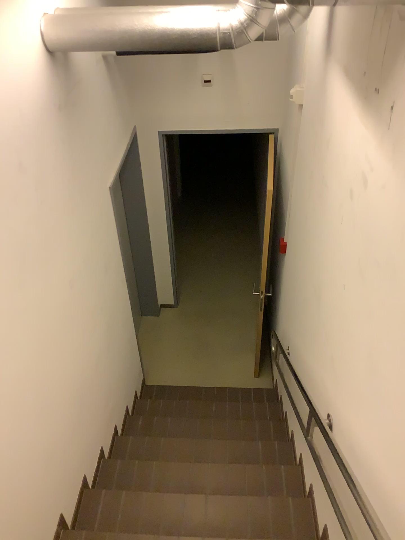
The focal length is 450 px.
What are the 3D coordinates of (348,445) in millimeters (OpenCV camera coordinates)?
(520, 643, 1593)

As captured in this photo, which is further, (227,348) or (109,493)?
(227,348)

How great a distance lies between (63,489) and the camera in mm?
2066

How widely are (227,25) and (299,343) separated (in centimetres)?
181

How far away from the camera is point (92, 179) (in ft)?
8.46

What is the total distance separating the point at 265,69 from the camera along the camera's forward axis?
343 cm

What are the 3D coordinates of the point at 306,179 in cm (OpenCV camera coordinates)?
(57, -47, 247)

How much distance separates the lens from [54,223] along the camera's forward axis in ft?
6.49

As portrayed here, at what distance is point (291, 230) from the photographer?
305 cm

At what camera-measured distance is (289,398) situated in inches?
116

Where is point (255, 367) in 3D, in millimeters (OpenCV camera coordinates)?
(517, 990, 4320)

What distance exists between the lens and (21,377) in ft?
5.33

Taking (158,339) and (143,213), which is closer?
(143,213)

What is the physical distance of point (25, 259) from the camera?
5.49 feet

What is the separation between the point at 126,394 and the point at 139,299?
1368 millimetres

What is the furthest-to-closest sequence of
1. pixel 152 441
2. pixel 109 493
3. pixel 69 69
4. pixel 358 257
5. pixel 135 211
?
pixel 135 211, pixel 152 441, pixel 109 493, pixel 69 69, pixel 358 257

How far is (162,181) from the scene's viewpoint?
13.3 feet

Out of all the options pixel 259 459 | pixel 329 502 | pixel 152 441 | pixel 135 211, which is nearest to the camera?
pixel 329 502

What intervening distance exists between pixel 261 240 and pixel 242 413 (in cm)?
136

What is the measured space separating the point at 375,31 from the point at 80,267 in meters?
1.68

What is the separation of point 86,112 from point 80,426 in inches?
65.5

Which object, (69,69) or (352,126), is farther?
(69,69)

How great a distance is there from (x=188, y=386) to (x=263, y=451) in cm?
134
